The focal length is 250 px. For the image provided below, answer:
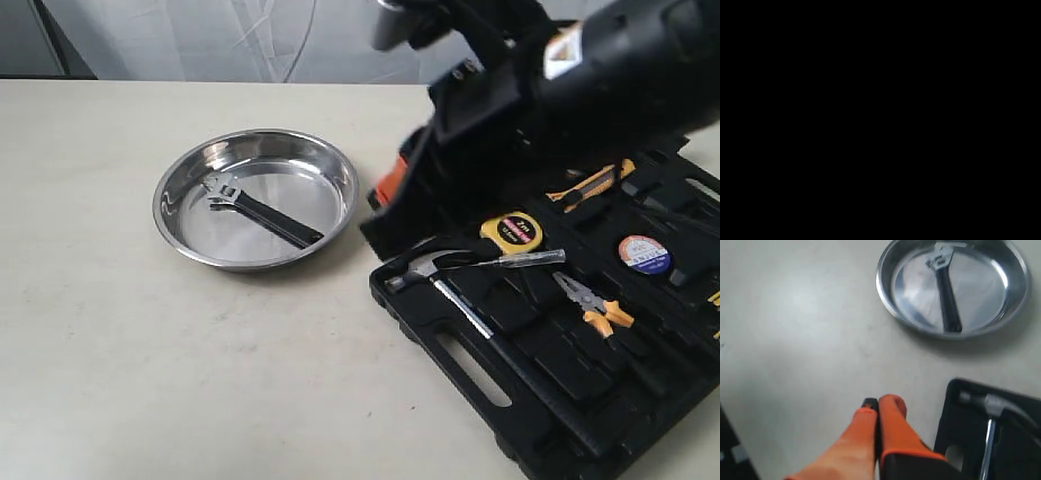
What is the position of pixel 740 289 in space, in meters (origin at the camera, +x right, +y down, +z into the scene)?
(-0.263, -0.115, 0.470)

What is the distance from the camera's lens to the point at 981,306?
38.8 cm

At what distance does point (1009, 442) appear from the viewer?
11.71 inches

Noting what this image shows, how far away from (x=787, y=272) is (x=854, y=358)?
226mm

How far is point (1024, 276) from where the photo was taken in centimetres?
36.4

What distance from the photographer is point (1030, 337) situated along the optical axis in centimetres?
36.8

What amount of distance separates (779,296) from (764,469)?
0.284 metres

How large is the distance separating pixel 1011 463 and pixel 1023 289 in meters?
0.236

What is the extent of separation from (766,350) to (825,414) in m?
0.152

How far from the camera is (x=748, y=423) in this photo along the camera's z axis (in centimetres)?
37.0

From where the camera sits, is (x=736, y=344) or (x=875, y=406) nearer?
(x=875, y=406)

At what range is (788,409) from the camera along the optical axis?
37.1cm

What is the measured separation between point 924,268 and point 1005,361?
8.00 inches

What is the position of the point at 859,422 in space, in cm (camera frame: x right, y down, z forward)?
(-0.7, 2.7, 9.1)

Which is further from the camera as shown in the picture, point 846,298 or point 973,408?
point 846,298

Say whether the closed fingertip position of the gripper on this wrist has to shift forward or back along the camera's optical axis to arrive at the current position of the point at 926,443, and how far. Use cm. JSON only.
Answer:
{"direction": "forward", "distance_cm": 20.9}

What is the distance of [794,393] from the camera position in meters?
0.379

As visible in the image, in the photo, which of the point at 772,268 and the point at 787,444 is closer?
the point at 787,444

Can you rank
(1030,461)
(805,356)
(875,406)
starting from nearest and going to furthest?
(875,406)
(1030,461)
(805,356)

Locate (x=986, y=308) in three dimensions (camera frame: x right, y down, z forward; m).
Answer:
(0.165, -0.065, 0.386)

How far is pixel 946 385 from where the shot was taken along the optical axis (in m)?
0.355

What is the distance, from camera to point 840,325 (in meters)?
0.414

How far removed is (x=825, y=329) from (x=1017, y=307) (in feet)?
0.954

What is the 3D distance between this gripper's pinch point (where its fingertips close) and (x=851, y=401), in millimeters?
250

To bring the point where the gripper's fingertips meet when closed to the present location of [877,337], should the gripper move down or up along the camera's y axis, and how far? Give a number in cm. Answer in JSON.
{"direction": "up", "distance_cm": 5.2}

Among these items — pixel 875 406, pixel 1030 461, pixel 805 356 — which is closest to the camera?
pixel 875 406

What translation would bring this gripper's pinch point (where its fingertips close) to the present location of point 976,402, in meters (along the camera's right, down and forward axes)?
(0.123, 0.035, 0.196)
